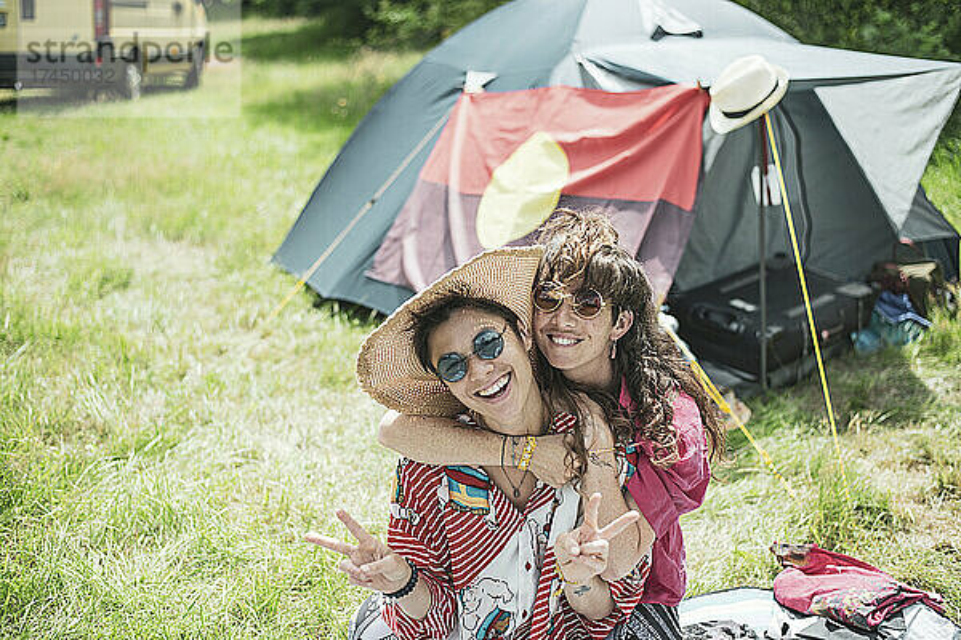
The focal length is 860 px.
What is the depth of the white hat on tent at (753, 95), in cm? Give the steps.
Endpoints: (708, 124), (785, 71)
Physical span ≈ 30.5 cm
Span in the image = √((785 - 708)² + (124 - 71)²) = 93 px
Depth = focal length × physical span / span in the image = 860 × 30.5 / 93 = 282.0 cm
